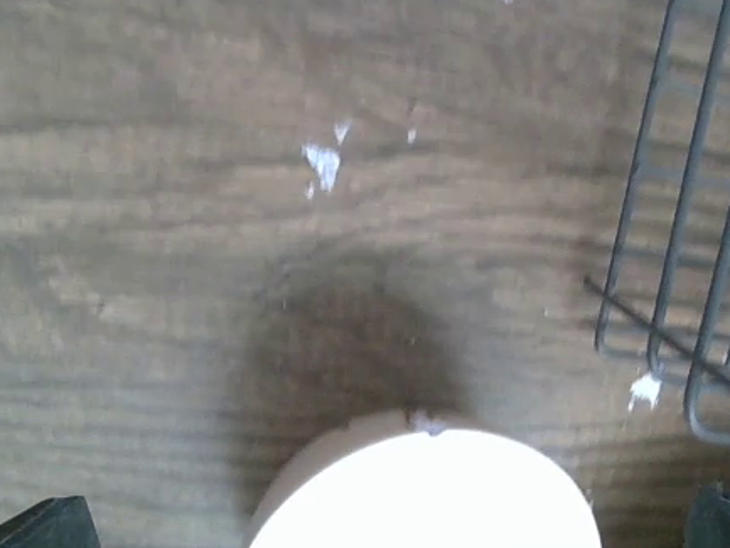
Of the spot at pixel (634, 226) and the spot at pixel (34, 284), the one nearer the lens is the spot at pixel (34, 284).
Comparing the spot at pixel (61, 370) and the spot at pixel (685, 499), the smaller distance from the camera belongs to the spot at pixel (61, 370).
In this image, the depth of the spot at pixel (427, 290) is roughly 24.4 centimeters.
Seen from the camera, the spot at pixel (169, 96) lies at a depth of 21.5 centimeters.
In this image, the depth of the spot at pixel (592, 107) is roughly 24.6 centimeters.
